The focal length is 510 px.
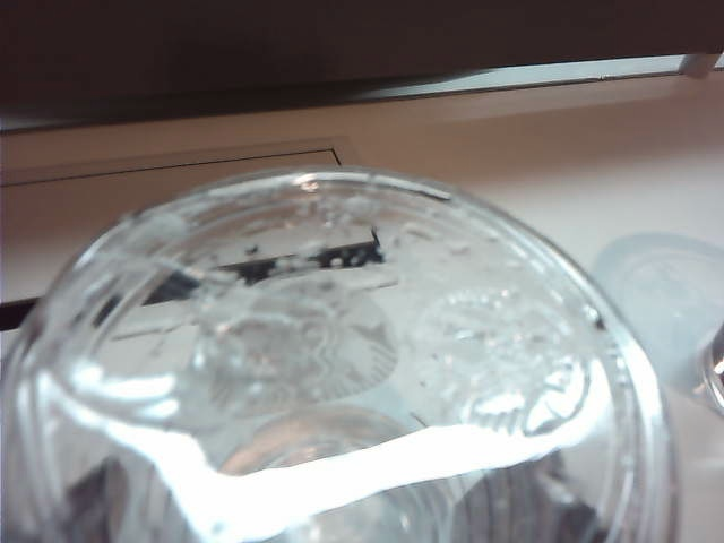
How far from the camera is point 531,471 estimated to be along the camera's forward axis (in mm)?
178

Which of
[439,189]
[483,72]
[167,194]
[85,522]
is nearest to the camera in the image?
[85,522]

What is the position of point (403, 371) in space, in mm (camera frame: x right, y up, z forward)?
(12, -39, 201)

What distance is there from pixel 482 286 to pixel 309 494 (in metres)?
0.116

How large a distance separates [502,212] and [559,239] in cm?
3.2

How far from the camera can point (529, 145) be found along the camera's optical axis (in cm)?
32.6

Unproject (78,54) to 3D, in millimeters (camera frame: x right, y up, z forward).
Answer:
(-147, 110, 259)

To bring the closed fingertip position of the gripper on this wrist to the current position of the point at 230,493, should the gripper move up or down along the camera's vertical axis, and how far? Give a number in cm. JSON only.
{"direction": "down", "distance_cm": 3.2}

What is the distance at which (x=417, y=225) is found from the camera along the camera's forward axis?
259mm

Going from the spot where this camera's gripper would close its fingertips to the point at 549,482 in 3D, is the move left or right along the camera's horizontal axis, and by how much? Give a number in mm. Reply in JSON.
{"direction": "right", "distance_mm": 40}

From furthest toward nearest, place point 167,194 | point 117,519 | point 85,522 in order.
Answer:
point 167,194, point 117,519, point 85,522

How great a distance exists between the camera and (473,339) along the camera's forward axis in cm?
21.1

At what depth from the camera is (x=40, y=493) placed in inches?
6.26

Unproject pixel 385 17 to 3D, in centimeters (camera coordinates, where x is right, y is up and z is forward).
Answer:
(0.8, 14.6, 29.4)

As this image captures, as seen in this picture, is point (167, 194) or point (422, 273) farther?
point (167, 194)

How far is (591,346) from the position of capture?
0.217 meters

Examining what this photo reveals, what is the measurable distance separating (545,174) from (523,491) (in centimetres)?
19.4

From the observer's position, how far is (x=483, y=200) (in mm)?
281

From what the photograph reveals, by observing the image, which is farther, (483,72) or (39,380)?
(483,72)

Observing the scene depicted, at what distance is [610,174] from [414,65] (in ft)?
0.450

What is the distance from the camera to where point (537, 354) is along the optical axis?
0.209 metres

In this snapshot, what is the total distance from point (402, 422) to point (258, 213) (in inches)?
5.02

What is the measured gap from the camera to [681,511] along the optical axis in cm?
17.4

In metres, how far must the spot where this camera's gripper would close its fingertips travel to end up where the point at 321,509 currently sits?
0.076

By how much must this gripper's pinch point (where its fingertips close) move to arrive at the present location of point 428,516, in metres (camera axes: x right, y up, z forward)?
(0.027, -0.039, 0.069)

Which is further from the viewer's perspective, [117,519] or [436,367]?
[436,367]

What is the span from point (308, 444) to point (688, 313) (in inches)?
7.19
